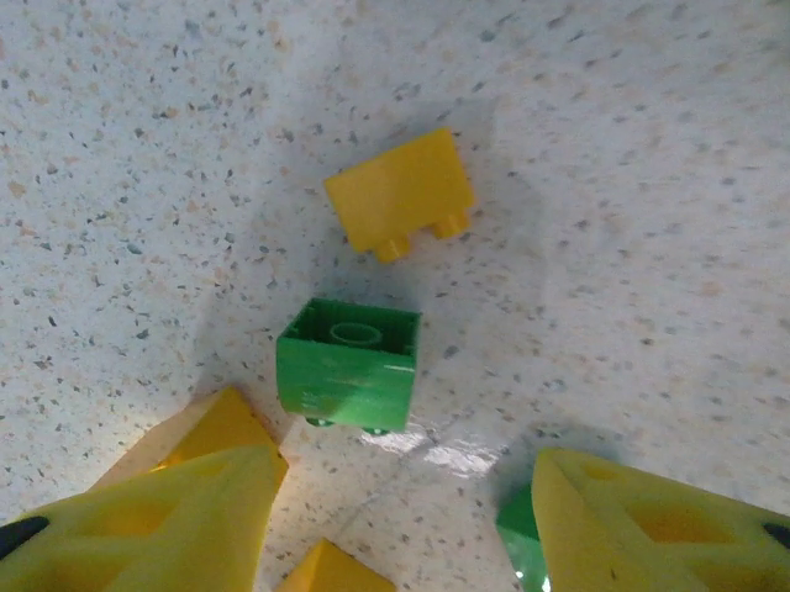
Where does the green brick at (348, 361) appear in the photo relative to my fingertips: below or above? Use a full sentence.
The green brick at (348, 361) appears above the fingertips in the photo.
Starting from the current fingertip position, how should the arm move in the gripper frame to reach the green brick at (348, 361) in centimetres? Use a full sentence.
Getting the fingertips onto the green brick at (348, 361) requires moving 1.2 centimetres to the left, 1.2 centimetres up and 2.0 centimetres forward.
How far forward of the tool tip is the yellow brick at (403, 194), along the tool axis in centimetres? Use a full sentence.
Moving straight along its axis, the tool tip reaches the level of the yellow brick at (403, 194) after 4.2 centimetres.
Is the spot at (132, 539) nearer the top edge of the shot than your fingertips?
No.
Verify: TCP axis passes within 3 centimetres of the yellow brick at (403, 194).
No
